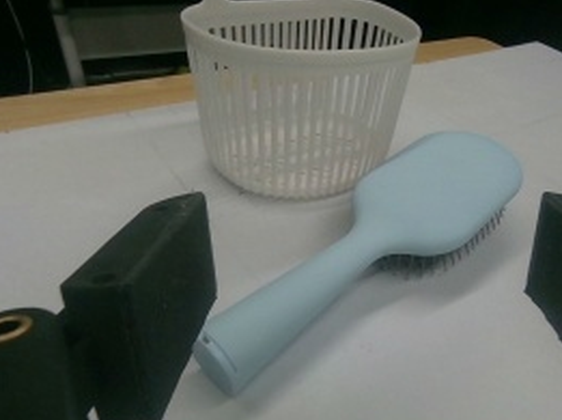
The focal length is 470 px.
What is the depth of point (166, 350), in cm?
8.4
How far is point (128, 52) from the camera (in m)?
1.496
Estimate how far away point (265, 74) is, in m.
0.235
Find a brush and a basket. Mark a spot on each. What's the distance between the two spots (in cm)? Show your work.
Brush: at (429, 201), depth ≈ 25.0 cm
Basket: at (302, 59), depth ≈ 23.2 cm
Difference in the image plane ≈ 9.5 cm
Depth difference = 25.0 - 23.2 = 1.8 cm
Straight-line distance = sqrt(difference in the image plane^2 + depth difference^2) = sqrt(9.5^2 + 1.8^2) = 9.7 cm
